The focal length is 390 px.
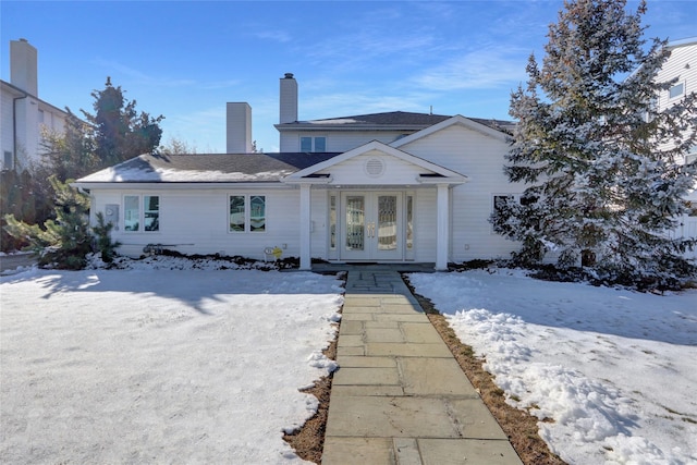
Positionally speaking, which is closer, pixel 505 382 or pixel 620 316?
pixel 505 382

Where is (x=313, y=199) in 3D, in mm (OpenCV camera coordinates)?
(-1098, -1014, 12211)

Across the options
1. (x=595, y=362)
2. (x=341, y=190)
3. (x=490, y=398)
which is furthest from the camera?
(x=341, y=190)

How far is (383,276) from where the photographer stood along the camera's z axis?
9.90m

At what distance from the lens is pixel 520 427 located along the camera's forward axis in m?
3.00

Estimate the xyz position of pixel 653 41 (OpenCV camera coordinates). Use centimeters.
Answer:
(715, -446, 920)

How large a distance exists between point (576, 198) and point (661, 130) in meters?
2.41

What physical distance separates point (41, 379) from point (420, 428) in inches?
145

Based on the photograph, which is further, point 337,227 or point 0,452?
point 337,227

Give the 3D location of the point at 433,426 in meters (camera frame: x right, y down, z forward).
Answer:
(0.65, 1.47, 2.99)

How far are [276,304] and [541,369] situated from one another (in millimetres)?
4418

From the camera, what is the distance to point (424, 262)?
1213cm

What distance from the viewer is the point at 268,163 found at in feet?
44.5

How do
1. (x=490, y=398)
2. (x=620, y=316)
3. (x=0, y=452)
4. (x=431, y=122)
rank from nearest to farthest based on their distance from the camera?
(x=0, y=452) < (x=490, y=398) < (x=620, y=316) < (x=431, y=122)

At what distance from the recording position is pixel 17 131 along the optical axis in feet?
69.6

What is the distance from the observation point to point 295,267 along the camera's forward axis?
37.6ft

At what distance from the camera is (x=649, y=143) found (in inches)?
392

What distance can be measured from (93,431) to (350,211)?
9.80 metres

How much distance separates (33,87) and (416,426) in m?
27.7

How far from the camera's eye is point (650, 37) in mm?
9211

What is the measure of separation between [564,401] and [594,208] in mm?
8366

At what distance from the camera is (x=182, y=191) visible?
1230 centimetres

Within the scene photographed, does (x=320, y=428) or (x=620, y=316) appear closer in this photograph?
(x=320, y=428)
